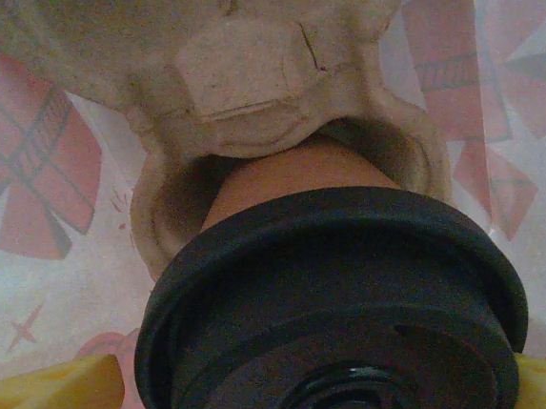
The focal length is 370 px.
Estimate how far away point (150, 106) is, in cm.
10.9
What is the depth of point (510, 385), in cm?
7.4
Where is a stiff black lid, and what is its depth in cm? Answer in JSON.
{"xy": [274, 257], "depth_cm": 7.6}
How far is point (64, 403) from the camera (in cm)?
7.2
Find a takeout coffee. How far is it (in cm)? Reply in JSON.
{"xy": [342, 315], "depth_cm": 6.4}
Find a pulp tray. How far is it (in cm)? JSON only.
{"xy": [246, 86], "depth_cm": 10.6}
